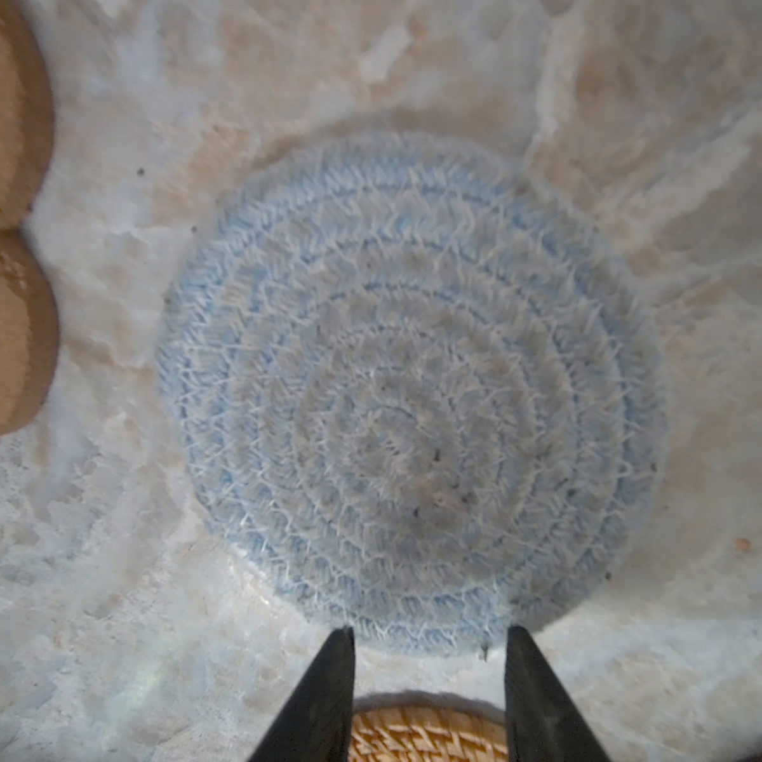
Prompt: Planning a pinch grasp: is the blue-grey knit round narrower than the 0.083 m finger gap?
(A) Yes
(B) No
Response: B

